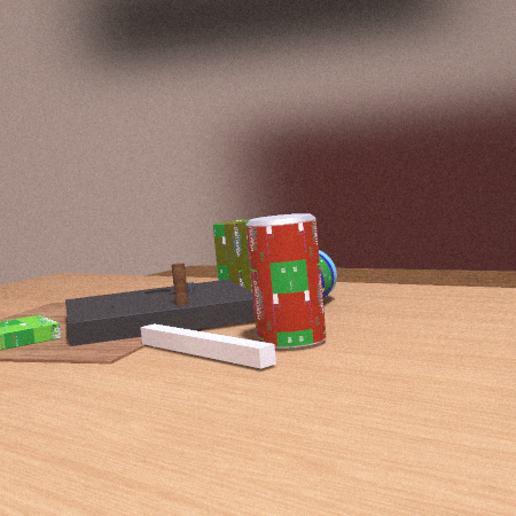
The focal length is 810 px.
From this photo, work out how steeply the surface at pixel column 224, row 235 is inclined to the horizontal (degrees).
90
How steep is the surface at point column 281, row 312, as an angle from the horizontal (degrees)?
90
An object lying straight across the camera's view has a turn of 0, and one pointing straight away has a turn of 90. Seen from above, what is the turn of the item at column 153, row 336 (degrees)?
48
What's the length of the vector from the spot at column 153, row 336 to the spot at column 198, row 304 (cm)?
9.0
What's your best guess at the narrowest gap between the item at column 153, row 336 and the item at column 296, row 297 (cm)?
3.5
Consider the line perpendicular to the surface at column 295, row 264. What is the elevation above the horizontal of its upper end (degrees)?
0
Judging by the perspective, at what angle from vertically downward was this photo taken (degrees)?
83
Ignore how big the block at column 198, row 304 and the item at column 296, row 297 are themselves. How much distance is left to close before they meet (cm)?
8.1
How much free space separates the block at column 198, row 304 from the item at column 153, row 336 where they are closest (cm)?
2.9
